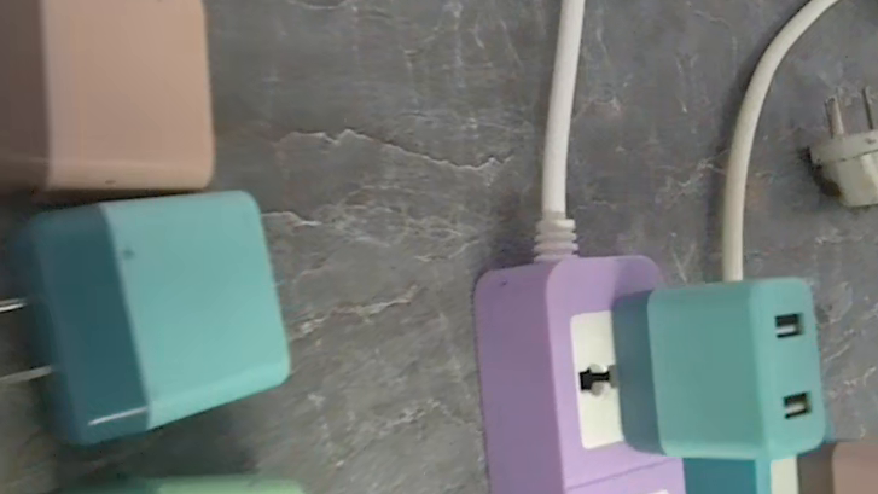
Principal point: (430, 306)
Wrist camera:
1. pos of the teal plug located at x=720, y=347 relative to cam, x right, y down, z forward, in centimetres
(6.6, 1.1, 20.0)
